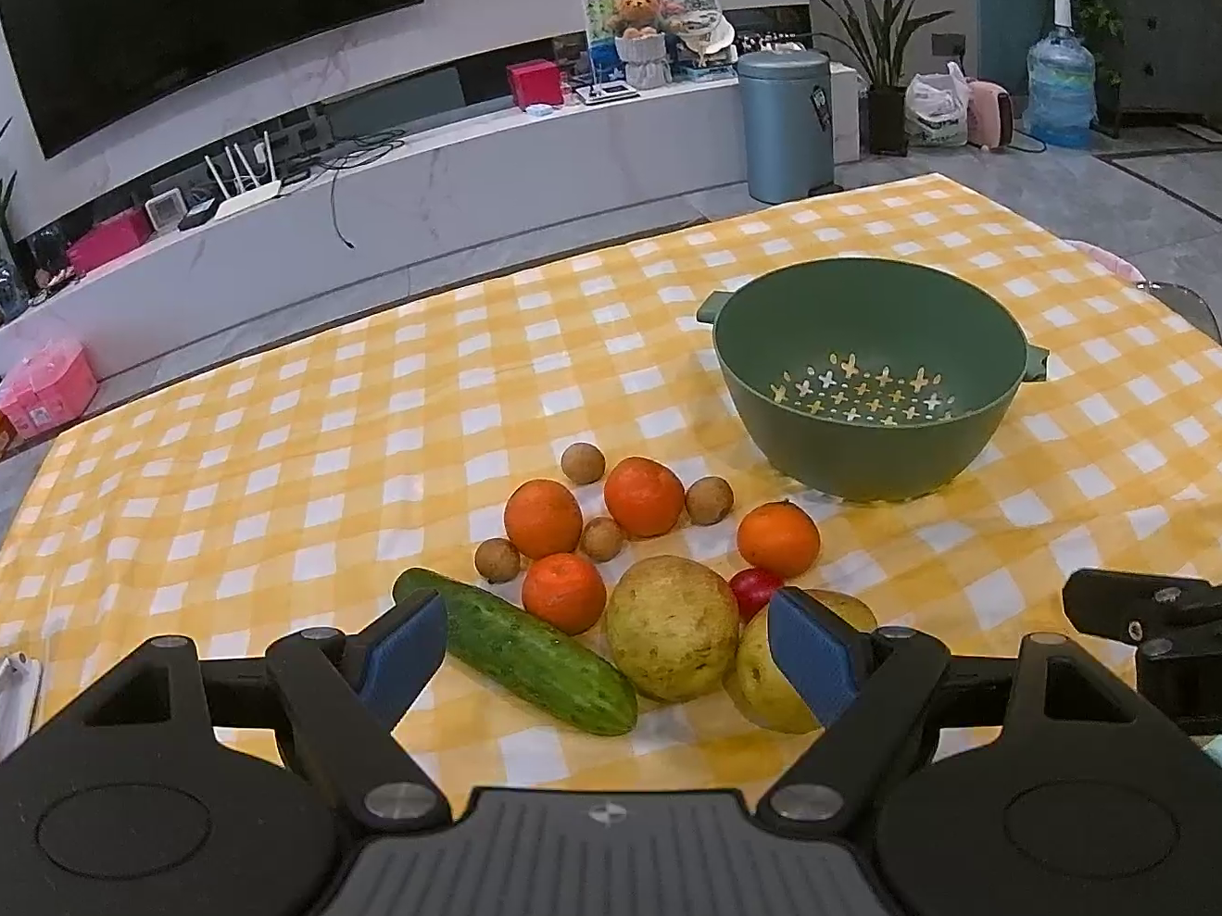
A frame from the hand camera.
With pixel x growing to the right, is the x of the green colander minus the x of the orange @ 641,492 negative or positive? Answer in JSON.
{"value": "positive"}

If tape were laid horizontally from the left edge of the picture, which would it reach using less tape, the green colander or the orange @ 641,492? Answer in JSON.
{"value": "the orange"}

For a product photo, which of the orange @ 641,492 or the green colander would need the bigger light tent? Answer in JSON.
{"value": "the green colander"}

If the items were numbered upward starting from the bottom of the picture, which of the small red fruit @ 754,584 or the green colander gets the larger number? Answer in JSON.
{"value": "the green colander"}

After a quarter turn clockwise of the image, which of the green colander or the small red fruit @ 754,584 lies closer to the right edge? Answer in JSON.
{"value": "the green colander"}

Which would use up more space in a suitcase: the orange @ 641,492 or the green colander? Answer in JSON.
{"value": "the green colander"}

